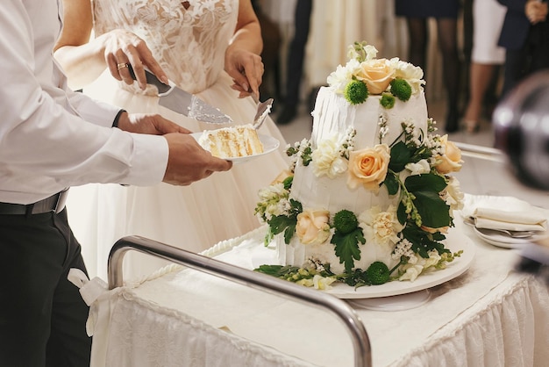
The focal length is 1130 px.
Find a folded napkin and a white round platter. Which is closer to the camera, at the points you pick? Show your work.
Folded napkin: pixel (509, 219), depth ≈ 253.2 cm
White round platter: pixel (421, 280), depth ≈ 223.1 cm
Compare the depths: 223.1 < 253.2
Closer: white round platter
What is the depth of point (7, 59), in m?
2.050
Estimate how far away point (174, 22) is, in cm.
290.3
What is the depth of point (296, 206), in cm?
228.7
